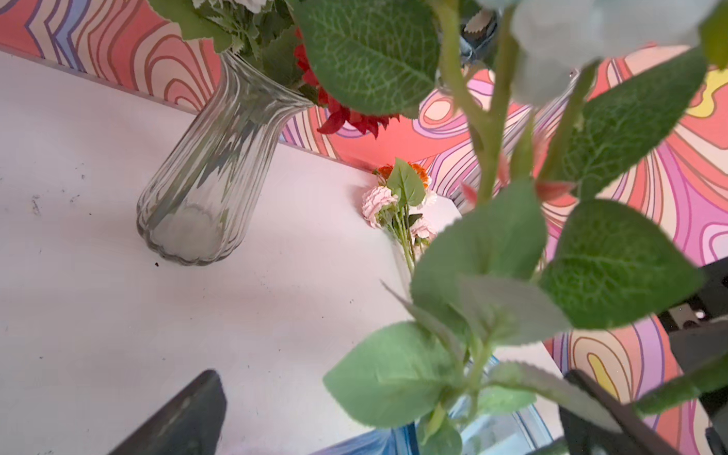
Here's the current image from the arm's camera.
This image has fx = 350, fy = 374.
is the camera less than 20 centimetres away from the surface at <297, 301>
No
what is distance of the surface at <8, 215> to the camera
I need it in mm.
309 millimetres
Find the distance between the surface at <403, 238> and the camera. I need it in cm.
62.8 centimetres
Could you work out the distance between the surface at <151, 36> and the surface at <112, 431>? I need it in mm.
444 millimetres
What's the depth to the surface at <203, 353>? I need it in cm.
33.0 centimetres
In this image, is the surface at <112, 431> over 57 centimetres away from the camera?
No
